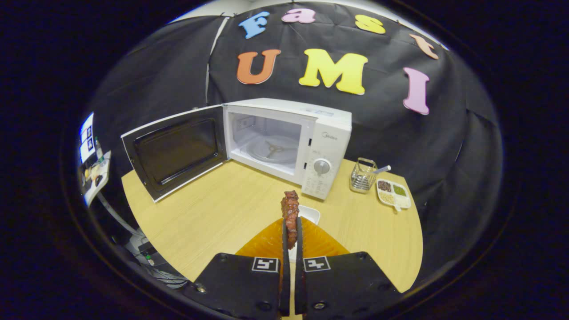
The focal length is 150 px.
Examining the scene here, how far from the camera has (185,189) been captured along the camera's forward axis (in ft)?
1.313

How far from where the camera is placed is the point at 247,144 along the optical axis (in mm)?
619

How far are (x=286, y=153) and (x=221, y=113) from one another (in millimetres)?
310

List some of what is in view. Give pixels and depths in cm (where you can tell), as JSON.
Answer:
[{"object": "table", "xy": [213, 213], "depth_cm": 33.6}, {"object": "wire basket", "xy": [362, 175]}, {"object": "food", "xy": [290, 212], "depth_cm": 14.2}, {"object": "tray", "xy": [393, 193], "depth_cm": 44.0}, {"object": "empty turntable", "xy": [271, 149], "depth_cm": 60.5}, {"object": "microwave", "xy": [289, 142], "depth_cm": 67.0}]

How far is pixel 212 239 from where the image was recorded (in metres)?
0.263

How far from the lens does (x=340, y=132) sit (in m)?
0.301

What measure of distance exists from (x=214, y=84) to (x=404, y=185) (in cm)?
131.6

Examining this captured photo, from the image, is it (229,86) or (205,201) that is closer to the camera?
(205,201)

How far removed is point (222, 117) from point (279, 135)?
0.324 meters

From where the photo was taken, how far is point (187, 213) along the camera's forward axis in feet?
1.037

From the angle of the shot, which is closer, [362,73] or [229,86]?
[362,73]

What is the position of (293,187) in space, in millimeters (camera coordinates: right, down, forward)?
(22, 94, 470)

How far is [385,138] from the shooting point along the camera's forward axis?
2.016 feet

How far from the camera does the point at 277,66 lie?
0.635m

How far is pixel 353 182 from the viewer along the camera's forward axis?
0.482 metres

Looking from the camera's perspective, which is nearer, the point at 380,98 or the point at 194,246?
the point at 194,246

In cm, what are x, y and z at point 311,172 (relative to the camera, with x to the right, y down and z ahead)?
(6.7, 3.0, 38.3)

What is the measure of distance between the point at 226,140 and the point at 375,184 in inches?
25.35
